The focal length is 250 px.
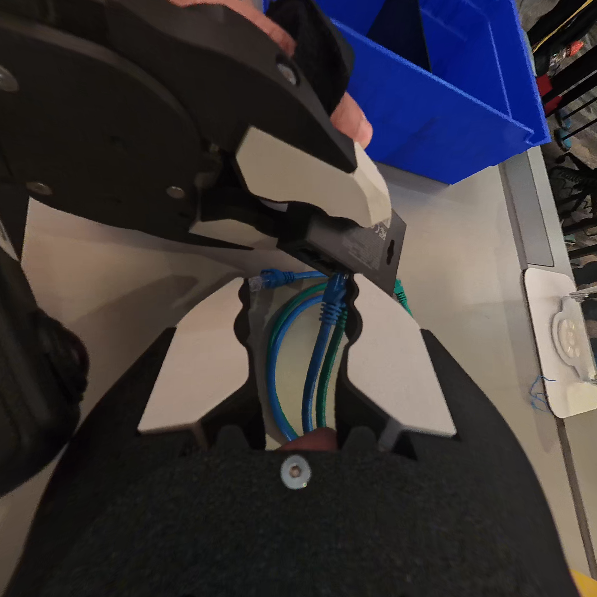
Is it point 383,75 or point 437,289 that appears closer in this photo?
point 383,75

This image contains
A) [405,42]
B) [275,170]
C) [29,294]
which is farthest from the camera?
[405,42]

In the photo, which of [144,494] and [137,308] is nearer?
[144,494]

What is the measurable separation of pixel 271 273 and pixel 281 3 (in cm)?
14.9

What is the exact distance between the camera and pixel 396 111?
226 millimetres

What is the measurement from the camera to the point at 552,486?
1.077 ft

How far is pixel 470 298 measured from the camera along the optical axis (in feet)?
1.087

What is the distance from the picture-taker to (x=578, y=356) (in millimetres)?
405

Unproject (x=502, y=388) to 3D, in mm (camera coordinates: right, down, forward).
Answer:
(264, 116, 324)

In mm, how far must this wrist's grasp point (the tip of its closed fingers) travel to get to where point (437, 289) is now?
237

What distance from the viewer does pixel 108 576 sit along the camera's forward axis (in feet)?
0.123

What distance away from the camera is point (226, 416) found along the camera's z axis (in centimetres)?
6.7

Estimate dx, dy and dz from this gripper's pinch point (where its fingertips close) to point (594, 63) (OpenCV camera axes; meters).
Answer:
(0.822, -0.643, 0.551)

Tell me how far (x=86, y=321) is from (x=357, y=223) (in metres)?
0.176

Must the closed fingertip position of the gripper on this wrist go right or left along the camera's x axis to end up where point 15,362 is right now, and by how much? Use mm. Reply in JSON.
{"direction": "left", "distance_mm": 49}

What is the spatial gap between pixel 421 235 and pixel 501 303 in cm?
16.7

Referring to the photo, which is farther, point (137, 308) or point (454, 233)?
point (454, 233)

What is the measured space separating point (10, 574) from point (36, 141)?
20.7 cm

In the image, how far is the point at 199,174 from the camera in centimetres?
11.2

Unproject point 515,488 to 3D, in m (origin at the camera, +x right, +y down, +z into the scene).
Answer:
(0.044, 0.038, 0.051)

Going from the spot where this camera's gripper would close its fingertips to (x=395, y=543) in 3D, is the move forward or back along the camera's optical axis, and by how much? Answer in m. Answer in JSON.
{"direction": "back", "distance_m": 0.103}

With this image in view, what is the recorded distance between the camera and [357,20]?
0.314 m

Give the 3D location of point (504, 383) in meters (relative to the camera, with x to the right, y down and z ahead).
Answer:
(0.269, 0.111, 0.327)

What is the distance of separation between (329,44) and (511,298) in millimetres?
434

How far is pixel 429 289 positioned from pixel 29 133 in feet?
1.083

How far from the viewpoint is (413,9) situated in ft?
0.853

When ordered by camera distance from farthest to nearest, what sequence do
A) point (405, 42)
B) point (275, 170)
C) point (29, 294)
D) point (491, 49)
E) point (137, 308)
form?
point (491, 49) > point (405, 42) > point (137, 308) > point (275, 170) > point (29, 294)
